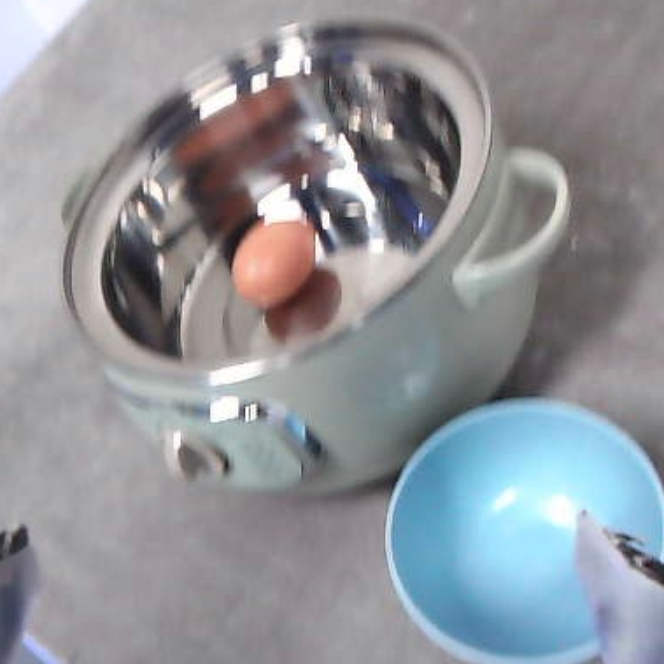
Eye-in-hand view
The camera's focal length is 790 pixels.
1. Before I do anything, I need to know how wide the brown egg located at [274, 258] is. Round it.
About 5 cm.
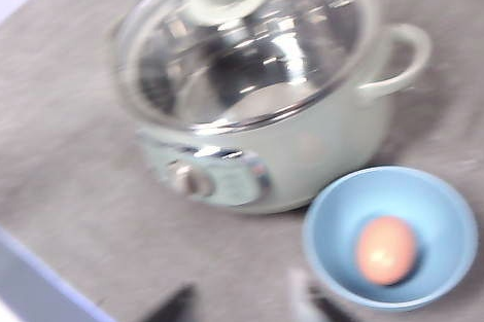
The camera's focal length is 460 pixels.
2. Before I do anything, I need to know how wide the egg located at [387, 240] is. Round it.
About 5 cm.
